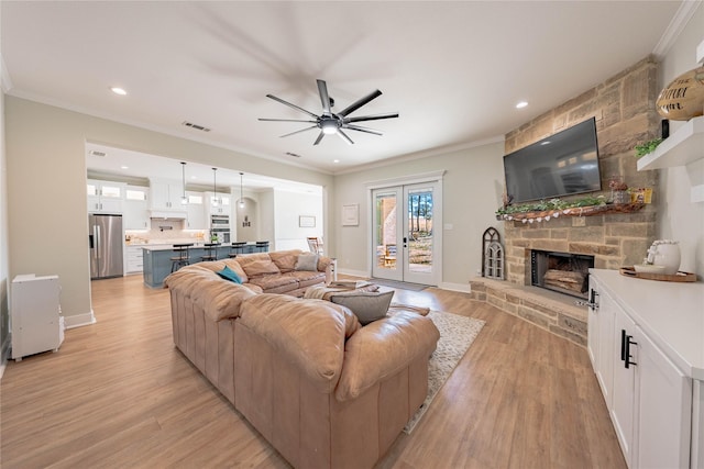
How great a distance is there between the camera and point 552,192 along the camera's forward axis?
3406 millimetres

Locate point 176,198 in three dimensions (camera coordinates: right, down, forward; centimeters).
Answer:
(-544, -113, 780)

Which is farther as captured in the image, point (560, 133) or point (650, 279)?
point (560, 133)

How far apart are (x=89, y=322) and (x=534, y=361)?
536 cm

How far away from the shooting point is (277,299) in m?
1.51

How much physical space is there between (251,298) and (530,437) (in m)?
1.94

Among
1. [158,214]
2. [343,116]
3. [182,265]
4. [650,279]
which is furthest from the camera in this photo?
[158,214]

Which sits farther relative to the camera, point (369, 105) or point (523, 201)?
point (523, 201)

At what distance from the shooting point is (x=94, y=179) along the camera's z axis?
21.6 feet

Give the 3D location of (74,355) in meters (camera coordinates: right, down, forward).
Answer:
(-2.85, 1.24, 2.58)

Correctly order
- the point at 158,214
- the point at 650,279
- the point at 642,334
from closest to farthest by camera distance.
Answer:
the point at 642,334 → the point at 650,279 → the point at 158,214

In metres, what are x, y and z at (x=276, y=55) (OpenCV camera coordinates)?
(-0.69, -1.65, 2.31)

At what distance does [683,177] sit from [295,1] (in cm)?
326

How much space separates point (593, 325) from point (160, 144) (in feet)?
19.2

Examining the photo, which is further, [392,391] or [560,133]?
[560,133]

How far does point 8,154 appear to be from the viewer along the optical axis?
2.83 metres

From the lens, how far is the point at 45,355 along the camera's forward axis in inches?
102

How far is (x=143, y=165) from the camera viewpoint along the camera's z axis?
6145 mm

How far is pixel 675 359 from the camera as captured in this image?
796 millimetres

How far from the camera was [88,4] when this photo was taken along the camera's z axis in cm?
178

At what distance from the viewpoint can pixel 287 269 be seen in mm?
4777

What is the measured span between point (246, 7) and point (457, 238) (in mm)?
4682

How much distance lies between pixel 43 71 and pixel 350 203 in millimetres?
5295
